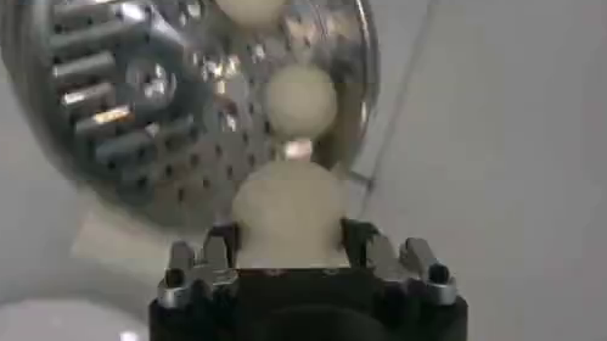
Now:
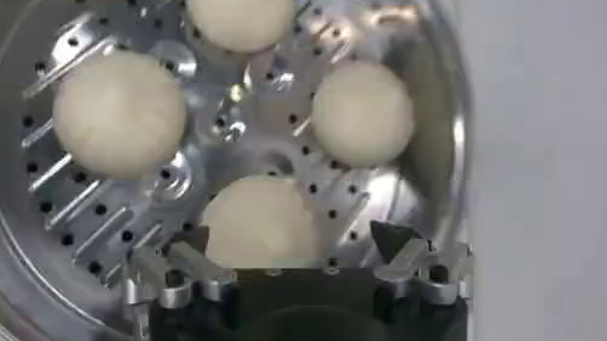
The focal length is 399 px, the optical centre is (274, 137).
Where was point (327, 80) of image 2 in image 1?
[289, 70]
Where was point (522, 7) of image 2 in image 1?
[451, 87]
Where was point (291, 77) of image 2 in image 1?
[263, 54]
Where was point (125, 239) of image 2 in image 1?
[102, 108]
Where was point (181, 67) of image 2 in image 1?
[189, 11]
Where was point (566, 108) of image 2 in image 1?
[448, 168]
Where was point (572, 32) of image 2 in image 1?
[473, 116]
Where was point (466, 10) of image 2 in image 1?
[415, 75]
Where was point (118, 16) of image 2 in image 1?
out of view
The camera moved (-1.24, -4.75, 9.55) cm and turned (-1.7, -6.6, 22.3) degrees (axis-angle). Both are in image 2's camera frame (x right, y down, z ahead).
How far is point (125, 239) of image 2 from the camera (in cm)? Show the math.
In image 1: (102, 108)
Lens distortion: small
Without the rotation = (102, 108) rotated by (1.7, 6.6, -22.3) degrees = (153, 154)
Disparity in y = 154 - 239 = -85 px
Pixels from centre = 154 - 137 = 17 px
Depth = (focal length · move down - pixels from centre · move ahead) / disparity = (399 · (-4.75) - 17 · 9.55) / (-85) = (-1895.25 - 162.35) / (-85) = -2057.6 / (-85) = 24.2 cm
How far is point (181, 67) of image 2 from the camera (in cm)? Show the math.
In image 1: (189, 11)
Lens distortion: small
Without the rotation = (189, 11) rotated by (1.7, 6.6, -22.3) degrees = (192, 34)
Disparity in y = 34 - 67 = -33 px
Pixels from centre = 34 - 137 = -103 px
Depth = (focal length · move down - pixels from centre · move ahead) / disparity = (399 · (-4.75) - (-103) · 9.55) / (-33) = (-1895.25 - (-983.65)) / (-33) = -911.6 / (-33) = 27.6 cm
